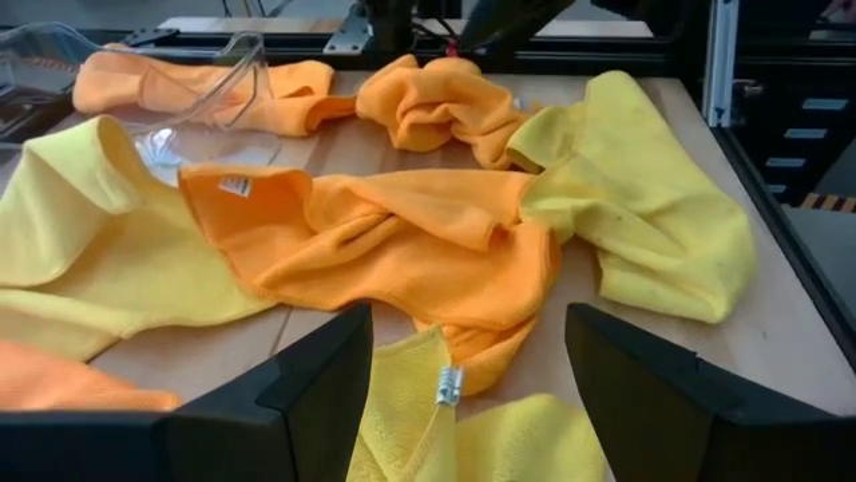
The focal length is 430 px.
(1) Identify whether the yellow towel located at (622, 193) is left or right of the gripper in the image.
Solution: right
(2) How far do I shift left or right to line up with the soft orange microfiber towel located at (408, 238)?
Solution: Just about 2.8 cm to the left.
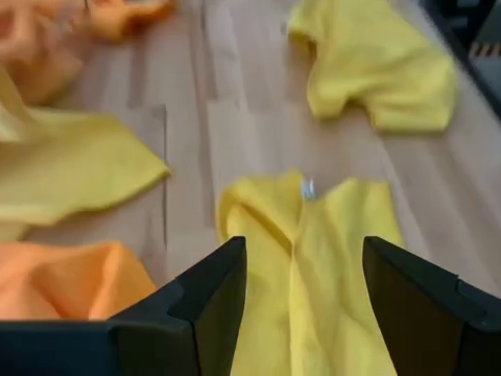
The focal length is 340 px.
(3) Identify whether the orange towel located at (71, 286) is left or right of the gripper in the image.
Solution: left
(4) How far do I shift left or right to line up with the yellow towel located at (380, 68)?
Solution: Just about 10.2 cm to the right.
